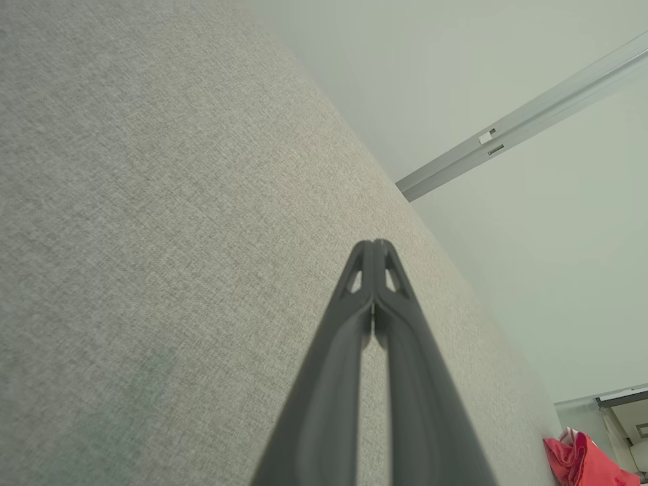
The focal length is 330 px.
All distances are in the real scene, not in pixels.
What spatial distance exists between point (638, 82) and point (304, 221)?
28.24 inches

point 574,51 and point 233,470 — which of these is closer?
point 233,470

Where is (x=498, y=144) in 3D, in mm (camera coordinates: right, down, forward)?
(374, -213, 657)

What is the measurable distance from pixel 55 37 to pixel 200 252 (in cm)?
13.2

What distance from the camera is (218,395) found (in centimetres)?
16.2

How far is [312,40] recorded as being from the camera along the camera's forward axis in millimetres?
641

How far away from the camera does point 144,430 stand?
0.455ft

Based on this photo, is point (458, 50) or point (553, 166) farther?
point (553, 166)

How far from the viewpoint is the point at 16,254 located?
0.13m

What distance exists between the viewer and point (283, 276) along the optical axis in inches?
8.40

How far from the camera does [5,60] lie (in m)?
0.15

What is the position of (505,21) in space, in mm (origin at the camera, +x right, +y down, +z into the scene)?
(319, -395, 525)

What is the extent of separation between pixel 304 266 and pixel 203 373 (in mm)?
93

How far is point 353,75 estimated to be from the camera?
2.159 feet

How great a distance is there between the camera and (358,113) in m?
0.70

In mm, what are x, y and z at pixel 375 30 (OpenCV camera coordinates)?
(98, -405, 598)

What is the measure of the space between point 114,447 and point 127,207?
0.10m

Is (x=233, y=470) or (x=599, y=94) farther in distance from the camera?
(x=599, y=94)

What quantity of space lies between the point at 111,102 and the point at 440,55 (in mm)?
599

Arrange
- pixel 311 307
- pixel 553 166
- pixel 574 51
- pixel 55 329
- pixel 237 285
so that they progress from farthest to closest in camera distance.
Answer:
pixel 553 166
pixel 574 51
pixel 311 307
pixel 237 285
pixel 55 329

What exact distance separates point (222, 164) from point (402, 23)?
1.807 feet

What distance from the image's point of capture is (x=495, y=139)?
2.140ft

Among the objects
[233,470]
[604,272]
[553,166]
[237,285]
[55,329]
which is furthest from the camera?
[604,272]
